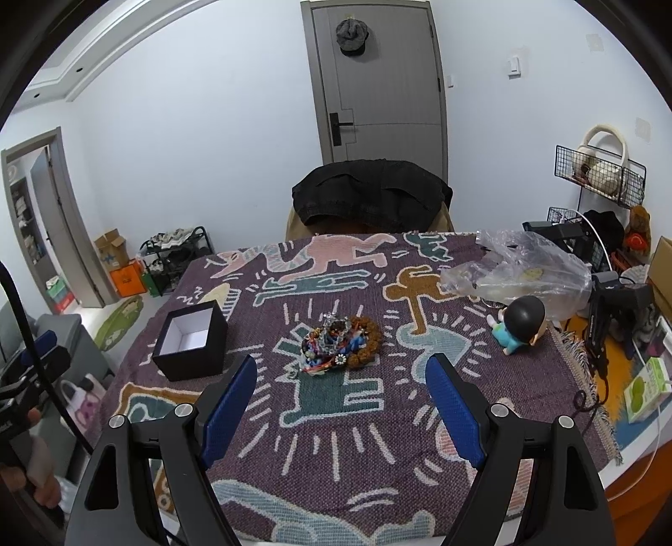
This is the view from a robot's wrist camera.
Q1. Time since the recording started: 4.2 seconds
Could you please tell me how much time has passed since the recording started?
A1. 4.2 seconds have passed since the recording started.

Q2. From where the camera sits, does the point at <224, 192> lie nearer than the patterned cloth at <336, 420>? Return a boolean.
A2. false

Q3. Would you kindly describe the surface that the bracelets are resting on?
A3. They are resting on a table covered with a purple patterned cloth.

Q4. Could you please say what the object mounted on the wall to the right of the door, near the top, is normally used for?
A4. Switching lights on and off.

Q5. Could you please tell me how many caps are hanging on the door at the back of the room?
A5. There is one cap hanging on the door.

